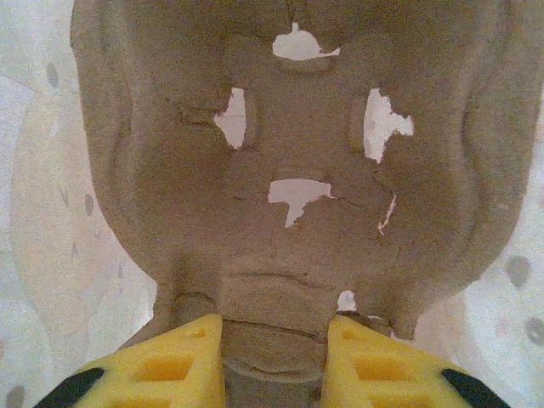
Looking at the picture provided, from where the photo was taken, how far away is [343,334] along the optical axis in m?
0.080

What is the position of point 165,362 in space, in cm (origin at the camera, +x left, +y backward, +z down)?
(2.3, -7.1, 3.3)

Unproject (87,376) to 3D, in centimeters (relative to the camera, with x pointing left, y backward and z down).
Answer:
(3.4, -6.1, 3.1)

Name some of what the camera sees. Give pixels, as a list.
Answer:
- brown pulp cup carrier (280,169)

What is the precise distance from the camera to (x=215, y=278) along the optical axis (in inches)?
3.54

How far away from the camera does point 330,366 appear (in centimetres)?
6.9

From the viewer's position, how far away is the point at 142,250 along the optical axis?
91mm

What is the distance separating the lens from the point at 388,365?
70mm

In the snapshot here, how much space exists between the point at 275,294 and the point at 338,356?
0.87 inches

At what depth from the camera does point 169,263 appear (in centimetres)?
9.2

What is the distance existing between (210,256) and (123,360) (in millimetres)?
33

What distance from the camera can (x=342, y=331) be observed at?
0.265 ft

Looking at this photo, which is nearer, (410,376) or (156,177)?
(410,376)

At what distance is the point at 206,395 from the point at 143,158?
0.188 feet

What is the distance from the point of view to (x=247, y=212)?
0.321ft

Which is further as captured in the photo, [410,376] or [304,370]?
[304,370]
